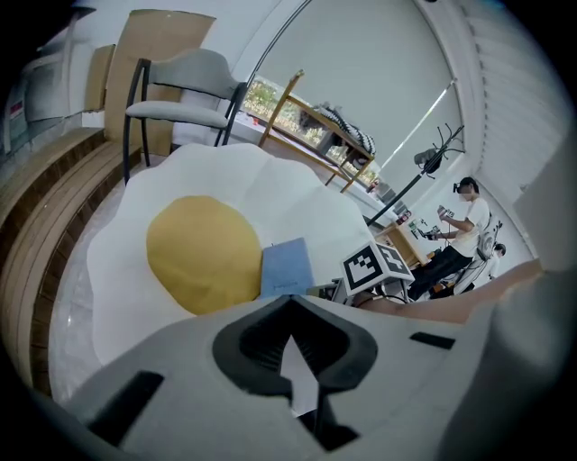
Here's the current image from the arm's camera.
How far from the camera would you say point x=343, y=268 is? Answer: The estimated depth of point x=343, y=268 from the camera is 19.7 cm.
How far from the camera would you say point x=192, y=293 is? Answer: The estimated depth of point x=192, y=293 from the camera is 28.7 cm.
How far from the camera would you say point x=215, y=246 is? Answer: The estimated depth of point x=215, y=246 from the camera is 39.5 cm.
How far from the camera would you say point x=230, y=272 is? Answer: The estimated depth of point x=230, y=272 from the camera is 38.4 cm.
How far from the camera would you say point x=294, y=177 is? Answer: The estimated depth of point x=294, y=177 from the camera is 53.7 cm.
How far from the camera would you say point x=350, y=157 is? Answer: The estimated depth of point x=350, y=157 from the camera is 100.3 cm.
